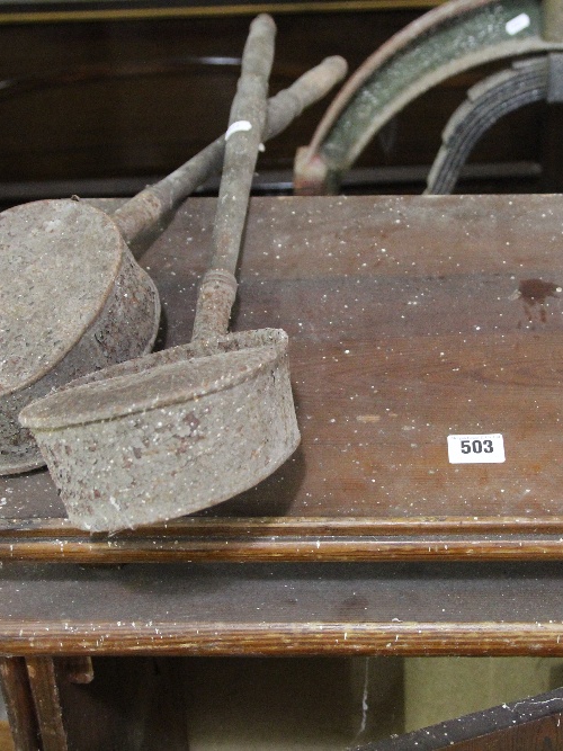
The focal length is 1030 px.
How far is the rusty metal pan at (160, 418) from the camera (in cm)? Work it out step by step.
Edge pixels: (19, 422), (288, 337)
Actual span ≈ 22.0 cm
Span in pixels = √((288 - 19)² + (422 - 337)²) = 282 px
Distance from the camera = focal length × actual span / span in pixels = 1030 × 22.0 / 282 = 80.4 cm
